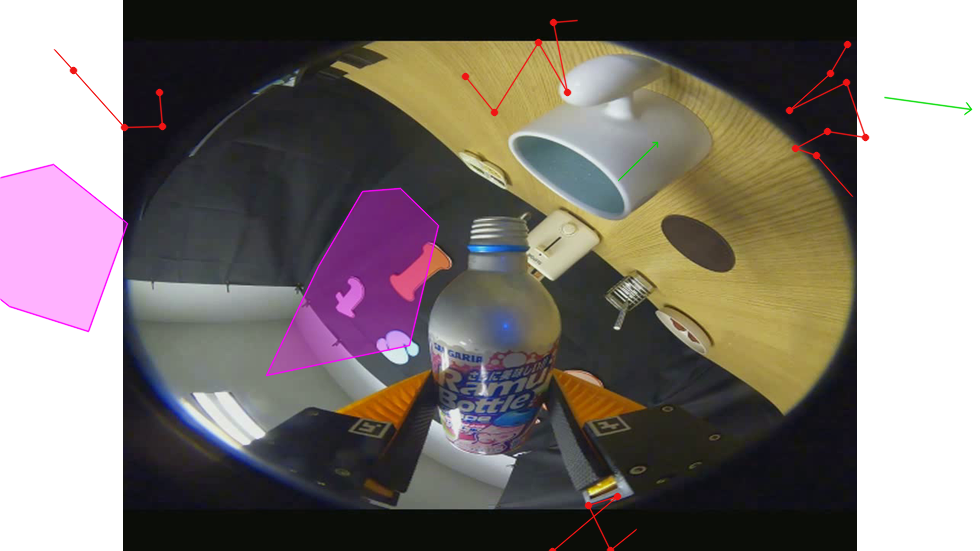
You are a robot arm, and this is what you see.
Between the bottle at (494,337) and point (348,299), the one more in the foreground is the bottle at (494,337).
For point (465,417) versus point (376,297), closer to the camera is point (465,417).
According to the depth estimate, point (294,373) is 118cm from the camera.
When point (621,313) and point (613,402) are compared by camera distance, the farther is point (621,313).
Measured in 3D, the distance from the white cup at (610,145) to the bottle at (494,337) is 11cm.
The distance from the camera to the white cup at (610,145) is 9cm.
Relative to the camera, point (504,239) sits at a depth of 11cm.
